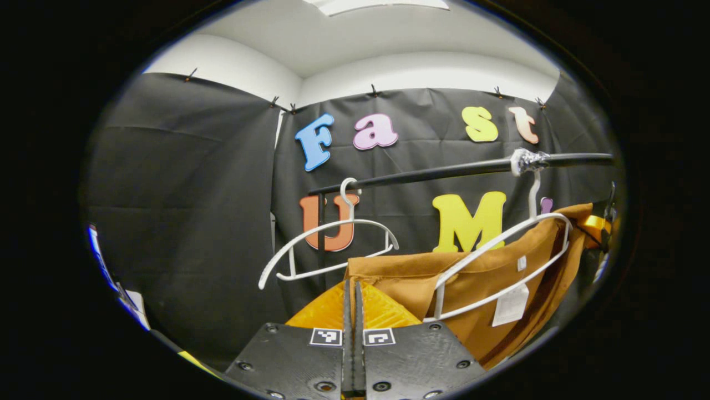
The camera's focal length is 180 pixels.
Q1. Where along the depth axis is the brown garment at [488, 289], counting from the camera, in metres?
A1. 0.136 metres.

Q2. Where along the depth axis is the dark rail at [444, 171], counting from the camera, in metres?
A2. 0.196 metres.

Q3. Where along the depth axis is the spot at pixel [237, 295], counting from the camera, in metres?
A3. 0.566 metres.

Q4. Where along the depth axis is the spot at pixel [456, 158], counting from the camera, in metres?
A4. 0.638 metres.

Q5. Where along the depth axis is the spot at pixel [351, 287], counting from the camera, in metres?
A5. 0.125 metres.

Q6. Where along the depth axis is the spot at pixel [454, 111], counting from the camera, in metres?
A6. 0.648 metres.

